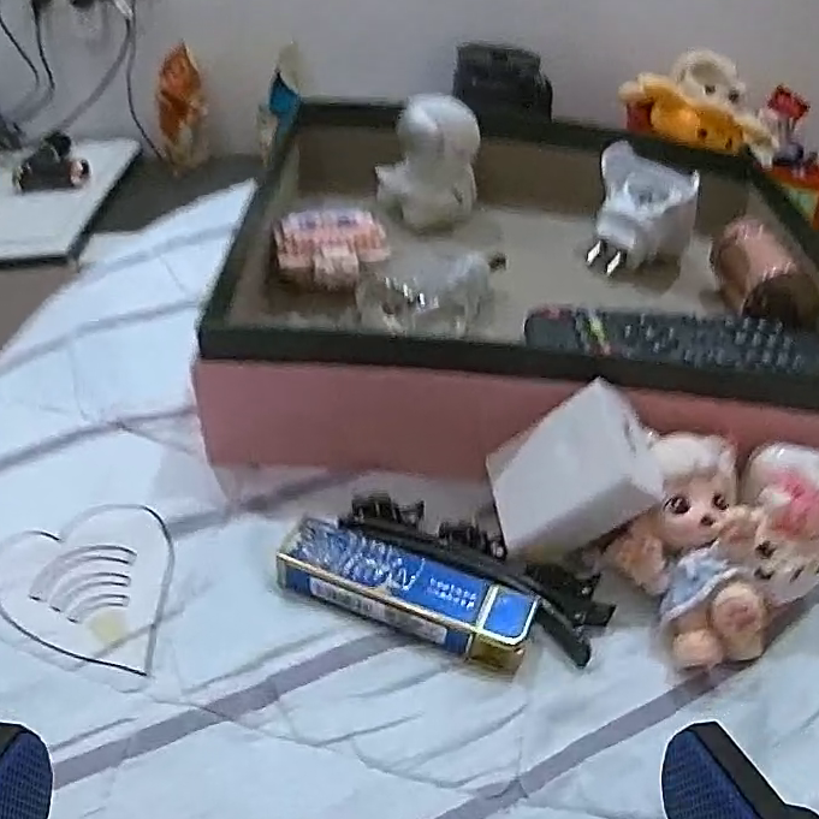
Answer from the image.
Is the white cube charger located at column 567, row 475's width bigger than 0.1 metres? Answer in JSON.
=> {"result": false}
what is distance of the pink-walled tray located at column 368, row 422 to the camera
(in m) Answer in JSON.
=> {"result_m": 0.252}
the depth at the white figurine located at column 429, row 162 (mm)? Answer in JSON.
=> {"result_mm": 355}
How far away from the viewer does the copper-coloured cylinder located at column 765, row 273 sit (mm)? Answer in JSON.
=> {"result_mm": 301}
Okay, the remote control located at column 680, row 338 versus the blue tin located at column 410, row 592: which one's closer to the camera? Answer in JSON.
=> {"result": "blue tin"}
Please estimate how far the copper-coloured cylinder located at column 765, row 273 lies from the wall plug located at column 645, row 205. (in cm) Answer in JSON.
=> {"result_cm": 7.8}
